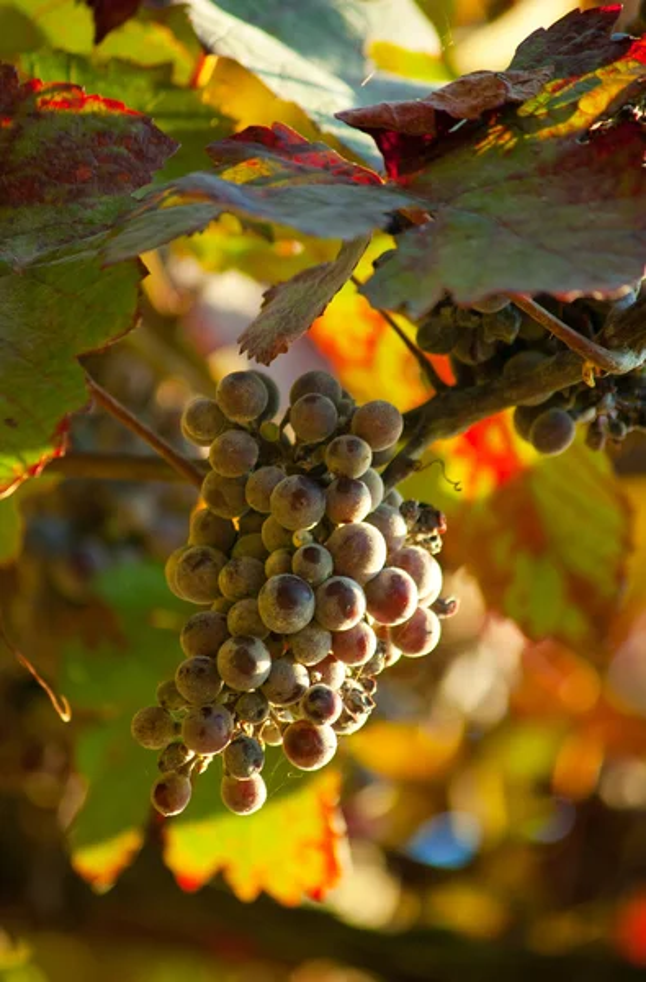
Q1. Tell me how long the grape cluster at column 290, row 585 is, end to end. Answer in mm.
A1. Approximately 104 millimetres.

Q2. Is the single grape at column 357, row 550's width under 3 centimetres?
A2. Yes.

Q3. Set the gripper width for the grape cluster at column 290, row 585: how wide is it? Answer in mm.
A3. Approximately 66 millimetres.

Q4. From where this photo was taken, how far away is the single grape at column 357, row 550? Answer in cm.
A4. Approximately 45.5 centimetres.

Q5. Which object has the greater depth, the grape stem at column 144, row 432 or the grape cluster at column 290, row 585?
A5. The grape stem.

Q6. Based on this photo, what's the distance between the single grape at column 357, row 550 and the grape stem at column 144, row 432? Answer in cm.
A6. Approximately 12.6 centimetres.

